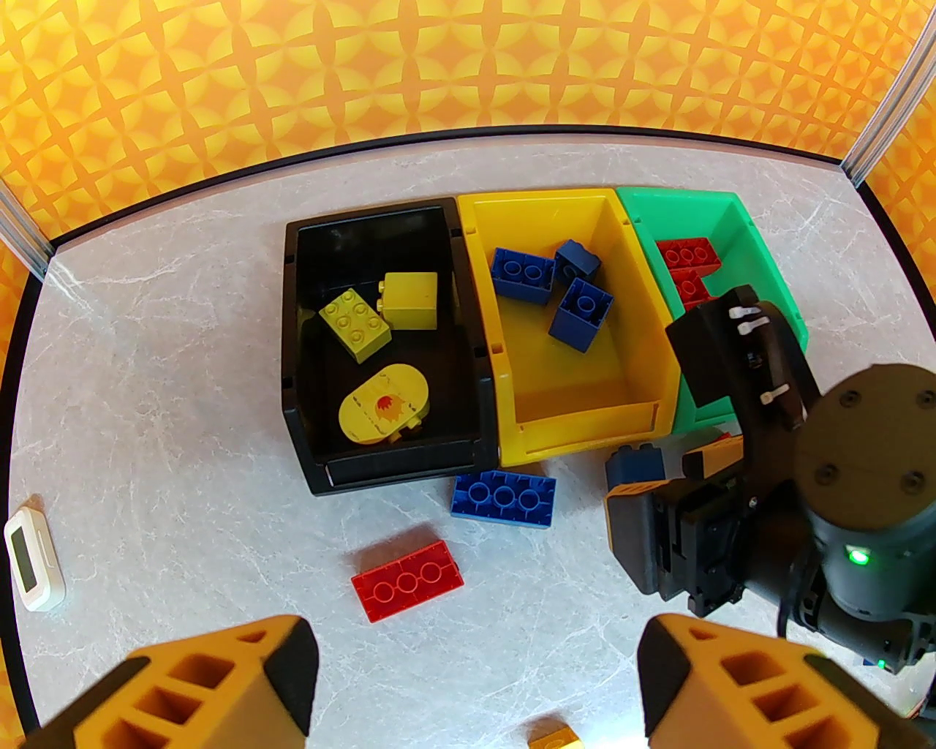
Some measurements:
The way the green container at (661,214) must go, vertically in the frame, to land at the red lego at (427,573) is down.
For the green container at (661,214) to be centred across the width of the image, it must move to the left.
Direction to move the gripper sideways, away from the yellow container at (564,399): left.
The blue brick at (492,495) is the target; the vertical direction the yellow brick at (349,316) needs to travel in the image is down.
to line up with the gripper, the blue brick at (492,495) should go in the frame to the left.
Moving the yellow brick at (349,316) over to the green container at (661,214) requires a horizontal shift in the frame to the right.
